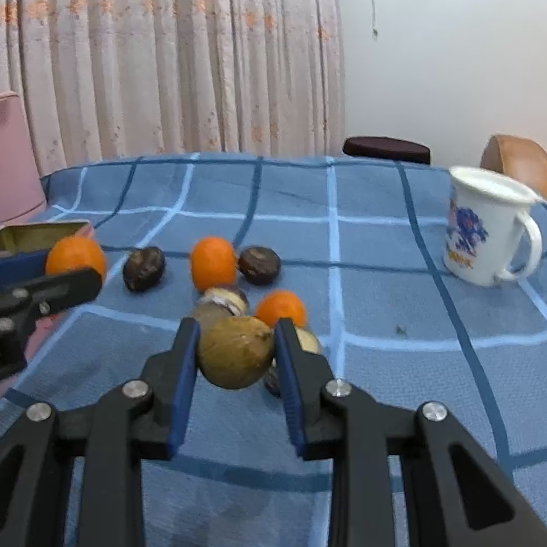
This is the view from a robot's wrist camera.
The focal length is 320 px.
[request] Compare the depth of the brown kiwi-like fruit at (145, 263) and the round olive-brown fruit at (236, 351); which is closer to the camera?
[reply] The round olive-brown fruit
[request] I'm about to grab the brown kiwi-like fruit at (145, 263). How wide is it?
[reply] 0.039m
